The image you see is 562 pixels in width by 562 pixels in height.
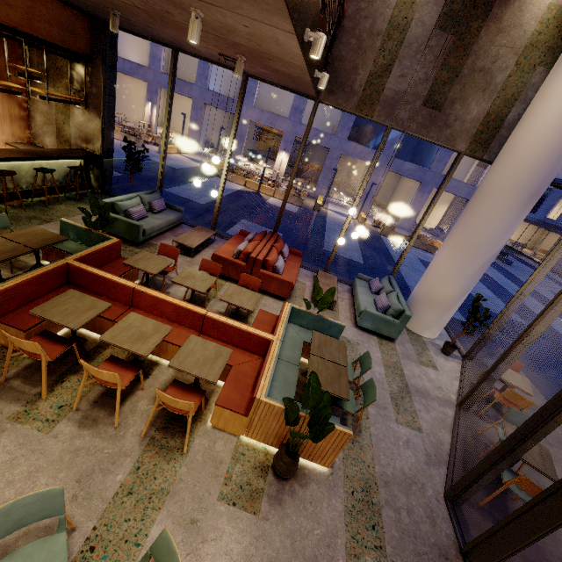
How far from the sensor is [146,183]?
13219mm

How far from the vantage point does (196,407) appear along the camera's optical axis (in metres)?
3.42

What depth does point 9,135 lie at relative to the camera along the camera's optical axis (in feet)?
27.6

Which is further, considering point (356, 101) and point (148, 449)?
point (356, 101)

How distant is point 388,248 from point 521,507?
50.7ft

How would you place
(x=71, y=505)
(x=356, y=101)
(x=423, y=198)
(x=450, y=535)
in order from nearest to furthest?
(x=71, y=505) < (x=450, y=535) < (x=356, y=101) < (x=423, y=198)

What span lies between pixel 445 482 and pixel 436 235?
26087 millimetres

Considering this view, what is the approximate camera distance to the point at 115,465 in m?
3.06

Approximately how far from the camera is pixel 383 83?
692cm

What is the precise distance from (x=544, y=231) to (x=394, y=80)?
53047 mm

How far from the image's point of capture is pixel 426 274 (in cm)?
767

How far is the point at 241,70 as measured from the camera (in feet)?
18.3

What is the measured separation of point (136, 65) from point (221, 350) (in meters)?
28.5

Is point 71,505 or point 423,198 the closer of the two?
point 71,505

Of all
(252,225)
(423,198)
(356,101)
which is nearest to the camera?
(356,101)

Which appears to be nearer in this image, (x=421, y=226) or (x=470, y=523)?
(x=470, y=523)

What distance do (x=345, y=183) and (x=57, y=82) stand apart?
27276 mm

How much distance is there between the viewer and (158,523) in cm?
276

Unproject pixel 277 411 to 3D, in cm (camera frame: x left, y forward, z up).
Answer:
(4, 346, -160)

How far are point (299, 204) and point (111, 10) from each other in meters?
14.5

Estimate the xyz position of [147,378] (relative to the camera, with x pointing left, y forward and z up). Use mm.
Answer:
(1933, 4082, -1410)

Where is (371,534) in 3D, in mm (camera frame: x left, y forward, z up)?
(-1045, 3264, -2942)

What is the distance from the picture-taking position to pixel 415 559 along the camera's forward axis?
319cm
